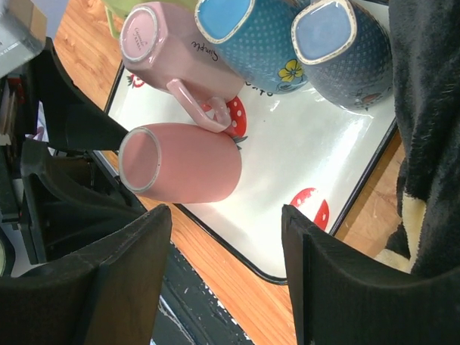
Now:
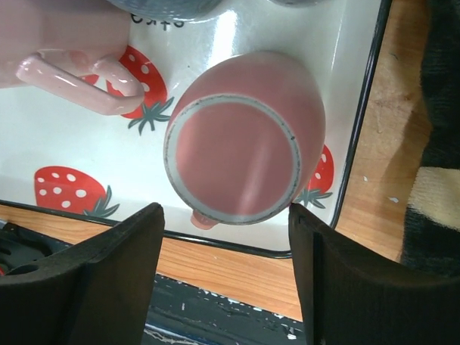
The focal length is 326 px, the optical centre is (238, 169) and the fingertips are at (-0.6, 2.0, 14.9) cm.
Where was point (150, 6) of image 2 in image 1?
[253, 76]
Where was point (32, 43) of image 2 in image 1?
[182, 73]
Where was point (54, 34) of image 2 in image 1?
[194, 73]
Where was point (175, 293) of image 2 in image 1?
[186, 276]
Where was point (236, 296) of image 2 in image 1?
[224, 302]
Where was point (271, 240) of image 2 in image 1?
[262, 261]
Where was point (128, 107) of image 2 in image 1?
[216, 129]
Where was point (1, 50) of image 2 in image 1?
[167, 70]
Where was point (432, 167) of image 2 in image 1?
[389, 250]
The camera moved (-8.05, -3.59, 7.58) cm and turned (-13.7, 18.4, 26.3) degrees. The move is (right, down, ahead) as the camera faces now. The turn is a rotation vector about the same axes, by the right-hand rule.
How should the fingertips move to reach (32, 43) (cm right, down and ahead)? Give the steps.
Same point in image 1: (182, 73)
Lens distortion: small
With the camera's turn undone = (182, 73) rotated by (13.7, -18.4, -26.3) degrees = (-16, 34)
Parallax in x = -16 - 32 = -48 px
Pixels from centre = -16 - 238 = -254 px
Depth = (focal length * move right - pixels from centre * move ahead) / parallax = (326 * (-8.05) - (-254) * 7.58) / (-48) = (-2624.3 - (-1925.32)) / (-48) = -698.98 / (-48) = 14.6 cm
Right of the camera = (x - centre x) * depth / focal length = (32 - 238) * 14.6 / 326 = -9.2 cm
Down from the camera = (y - centre y) * depth / focal length = (43 - 169) * 14.6 / 326 = -5.6 cm
Offset = (right, down, depth) - fingertips = (-9.2, -5.6, 14.6) - (-0.6, 2.0, 14.9) = (-8.6, -7.6, -0.3) cm
Between the fingers? no
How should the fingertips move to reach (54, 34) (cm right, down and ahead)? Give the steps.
Same point in image 1: (194, 73)
Lens distortion: small
With the camera's turn undone = (194, 73) rotated by (13.7, -18.4, -26.3) degrees = (0, 28)
Parallax in x = 0 - 54 = -54 px
Pixels from centre = 0 - 238 = -238 px
Depth = (focal length * move right - pixels from centre * move ahead) / parallax = (326 * (-8.05) - (-238) * 7.58) / (-54) = (-2624.3 - (-1804.04)) / (-54) = -820.26 / (-54) = 15.2 cm
Right of the camera: about -8.7 cm
Down from the camera: about -6.4 cm
Offset = (right, down, depth) - fingertips = (-8.7, -6.4, 15.2) - (-0.6, 2.0, 14.9) = (-8.1, -8.4, 0.3) cm
Between the fingers? no
